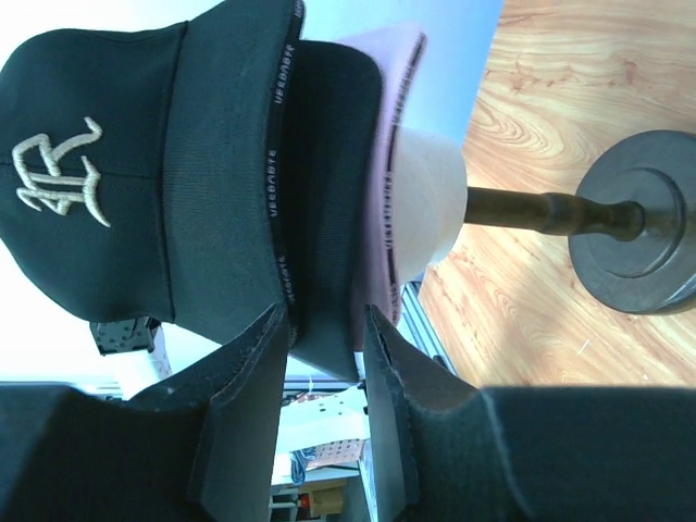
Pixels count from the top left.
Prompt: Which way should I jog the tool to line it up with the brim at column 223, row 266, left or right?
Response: left

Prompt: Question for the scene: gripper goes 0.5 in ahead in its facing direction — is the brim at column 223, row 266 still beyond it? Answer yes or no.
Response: yes

